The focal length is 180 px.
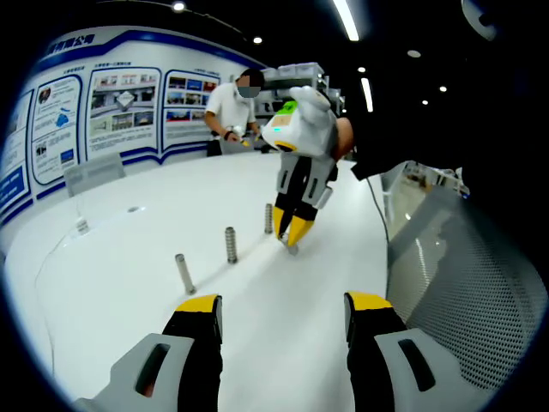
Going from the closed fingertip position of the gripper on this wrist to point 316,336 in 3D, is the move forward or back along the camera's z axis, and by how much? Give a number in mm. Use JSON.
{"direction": "forward", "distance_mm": 42}

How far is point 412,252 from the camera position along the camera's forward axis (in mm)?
262

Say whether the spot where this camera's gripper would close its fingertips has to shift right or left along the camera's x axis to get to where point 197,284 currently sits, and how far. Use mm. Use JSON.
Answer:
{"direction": "left", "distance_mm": 114}

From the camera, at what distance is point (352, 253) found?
30.1 cm

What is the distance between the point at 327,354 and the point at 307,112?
243 millimetres

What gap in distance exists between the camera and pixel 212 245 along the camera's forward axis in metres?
0.294

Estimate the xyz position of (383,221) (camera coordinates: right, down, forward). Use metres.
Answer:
(0.268, 0.029, 0.422)

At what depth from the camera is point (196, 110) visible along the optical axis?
2.025m

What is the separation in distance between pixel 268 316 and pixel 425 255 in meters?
0.263

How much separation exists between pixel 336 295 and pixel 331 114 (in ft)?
0.733

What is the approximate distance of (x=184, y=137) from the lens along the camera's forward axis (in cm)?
203.3

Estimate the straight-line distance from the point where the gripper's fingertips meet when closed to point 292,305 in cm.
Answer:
10.1

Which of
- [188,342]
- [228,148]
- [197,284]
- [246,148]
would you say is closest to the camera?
[188,342]

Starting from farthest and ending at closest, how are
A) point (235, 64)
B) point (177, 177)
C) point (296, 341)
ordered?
point (235, 64)
point (177, 177)
point (296, 341)

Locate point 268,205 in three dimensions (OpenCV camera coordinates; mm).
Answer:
(-22, -9, 323)

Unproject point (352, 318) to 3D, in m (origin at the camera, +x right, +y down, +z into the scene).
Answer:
(0.036, 0.053, 0.073)

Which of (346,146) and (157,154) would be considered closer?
(346,146)

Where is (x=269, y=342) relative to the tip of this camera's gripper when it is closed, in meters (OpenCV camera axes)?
(-0.014, 0.075, 0.035)

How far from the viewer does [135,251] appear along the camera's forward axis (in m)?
0.242

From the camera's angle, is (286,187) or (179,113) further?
(179,113)

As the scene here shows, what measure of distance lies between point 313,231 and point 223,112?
1.393m

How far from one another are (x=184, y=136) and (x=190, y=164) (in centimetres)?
145.5

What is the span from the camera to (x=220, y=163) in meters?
1.012

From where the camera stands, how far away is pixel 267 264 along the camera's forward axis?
26.6cm

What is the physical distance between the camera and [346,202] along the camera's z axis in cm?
54.0

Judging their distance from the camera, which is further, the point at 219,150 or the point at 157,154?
the point at 157,154

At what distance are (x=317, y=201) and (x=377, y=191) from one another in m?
0.603
